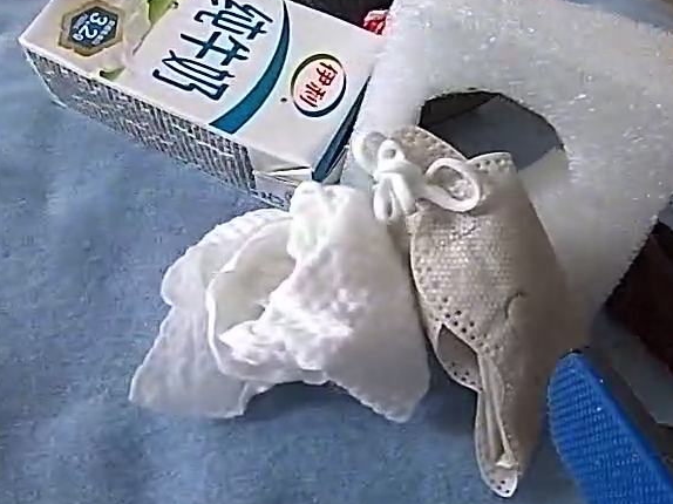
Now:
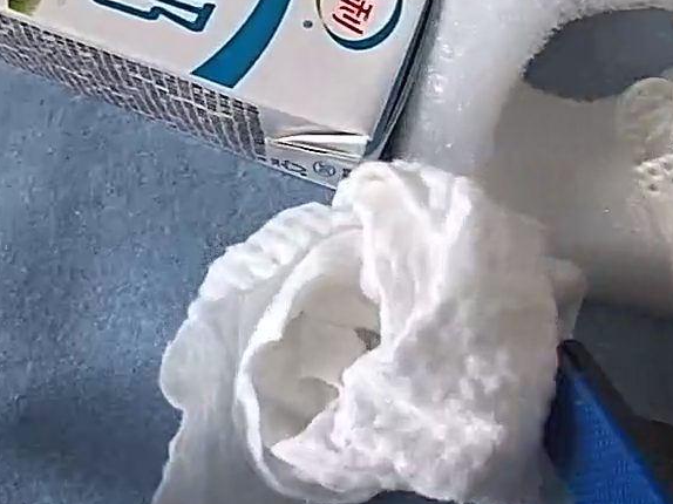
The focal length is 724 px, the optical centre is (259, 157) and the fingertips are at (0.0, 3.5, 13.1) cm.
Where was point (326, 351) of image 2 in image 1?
[260, 283]
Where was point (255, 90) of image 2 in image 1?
[247, 137]
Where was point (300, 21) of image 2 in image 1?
[279, 98]
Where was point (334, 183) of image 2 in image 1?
[291, 200]
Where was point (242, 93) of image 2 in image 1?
[239, 138]
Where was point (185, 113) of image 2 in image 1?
[205, 154]
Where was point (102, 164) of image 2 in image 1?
[147, 188]
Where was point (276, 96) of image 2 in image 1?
[260, 142]
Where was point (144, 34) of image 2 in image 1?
[183, 100]
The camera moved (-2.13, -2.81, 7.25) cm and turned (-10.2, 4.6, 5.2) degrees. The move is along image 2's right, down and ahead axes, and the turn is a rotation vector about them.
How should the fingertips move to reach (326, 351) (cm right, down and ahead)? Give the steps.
In image 1: (260, 283)
Lens distortion: small
Corrected for the turn = (260, 283) rotated by (10.2, -4.6, -5.2) degrees = (208, 155)
Disparity in y = 155 - 351 = -196 px
Pixels from centre = 155 - 157 = -2 px
Depth = (focal length × move down - pixels from centre × move ahead) / disparity = (724 × (-2.81) - (-2) × 7.25) / (-196) = (-2034.44 - (-14.5)) / (-196) = -2019.94 / (-196) = 10.3 cm
Right of the camera = (x - centre x) × depth / focal length = (326 - 259) × 10.3 / 724 = 1.0 cm
Down from the camera = (y - centre y) × depth / focal length = (351 - 157) × 10.3 / 724 = 2.8 cm
From the fingertips = (right, down, depth) - fingertips = (1.0, 2.8, 10.3) - (0.0, 3.5, 13.1) = (1.0, -0.7, -2.8) cm
If I closed now, would that point be between the fingertips? maybe
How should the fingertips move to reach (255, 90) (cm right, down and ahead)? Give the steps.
In image 1: (247, 137)
Lens distortion: small
Corrected for the turn = (247, 137) rotated by (10.2, -4.6, -5.2) degrees = (180, 10)
Disparity in y = 10 - 90 = -80 px
Pixels from centre = 10 - 157 = -147 px
Depth = (focal length × move down - pixels from centre × move ahead) / disparity = (724 × (-2.81) - (-147) × 7.25) / (-80) = (-2034.44 - (-1065.75)) / (-80) = -968.69 / (-80) = 12.1 cm
Right of the camera = (x - centre x) × depth / focal length = (255 - 259) × 12.1 / 724 = -0.1 cm
Down from the camera = (y - centre y) × depth / focal length = (90 - 157) × 12.1 / 724 = -1.1 cm
From the fingertips = (right, down, depth) - fingertips = (-0.1, -1.1, 12.1) - (0.0, 3.5, 13.1) = (-0.1, -4.6, -1.0) cm
If I closed now, would that point be between the fingertips? no
